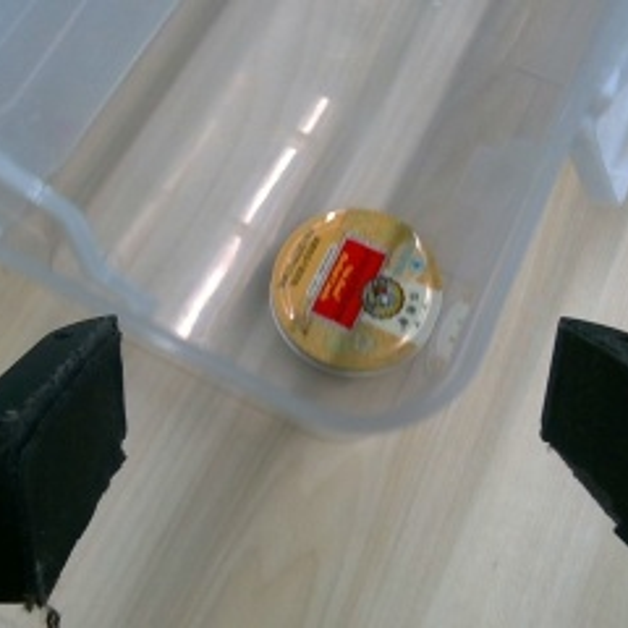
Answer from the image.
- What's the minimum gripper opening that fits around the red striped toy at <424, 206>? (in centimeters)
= not in view
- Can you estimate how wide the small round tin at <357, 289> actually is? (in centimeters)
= 6.8
